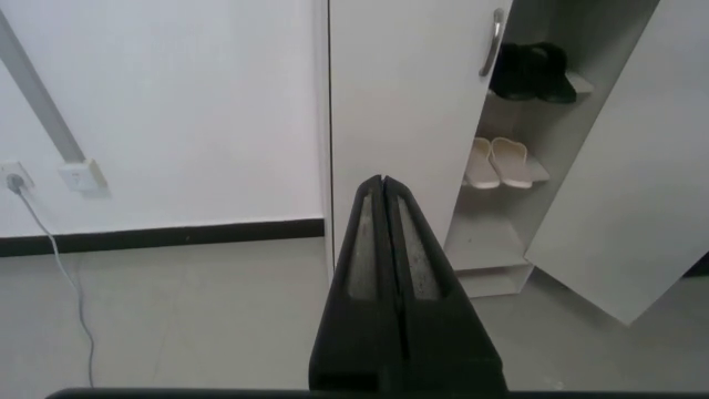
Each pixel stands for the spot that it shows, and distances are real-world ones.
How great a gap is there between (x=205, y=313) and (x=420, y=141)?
2.617ft

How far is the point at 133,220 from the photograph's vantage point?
44.55 inches

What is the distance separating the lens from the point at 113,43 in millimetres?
799

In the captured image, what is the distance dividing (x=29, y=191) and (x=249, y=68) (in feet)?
2.443

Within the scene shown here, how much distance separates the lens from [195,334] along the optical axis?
101.1cm

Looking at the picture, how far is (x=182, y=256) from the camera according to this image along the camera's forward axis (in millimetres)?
1174

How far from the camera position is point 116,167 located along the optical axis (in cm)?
100.3

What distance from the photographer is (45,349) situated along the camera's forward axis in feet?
3.179

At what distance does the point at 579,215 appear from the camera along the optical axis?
848 millimetres

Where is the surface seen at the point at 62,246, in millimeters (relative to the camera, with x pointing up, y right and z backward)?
(-136, -934, -1157)

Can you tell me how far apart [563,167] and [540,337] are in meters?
0.508

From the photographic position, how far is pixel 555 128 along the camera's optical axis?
88.5 cm

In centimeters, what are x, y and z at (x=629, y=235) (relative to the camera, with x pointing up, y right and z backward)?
(-6.8, 60.0, -78.2)

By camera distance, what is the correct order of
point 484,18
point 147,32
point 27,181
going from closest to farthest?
point 484,18, point 147,32, point 27,181

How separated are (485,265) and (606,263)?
0.282 metres

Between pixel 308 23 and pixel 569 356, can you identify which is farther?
pixel 569 356

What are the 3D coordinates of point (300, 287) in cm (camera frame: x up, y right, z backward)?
(-25.7, -16.2, -111.7)

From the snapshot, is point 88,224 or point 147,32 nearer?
point 147,32

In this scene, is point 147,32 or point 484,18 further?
point 147,32

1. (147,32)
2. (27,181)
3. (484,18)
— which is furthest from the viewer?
(27,181)

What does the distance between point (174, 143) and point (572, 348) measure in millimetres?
1248

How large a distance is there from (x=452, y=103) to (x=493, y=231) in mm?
576

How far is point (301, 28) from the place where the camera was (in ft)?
2.713
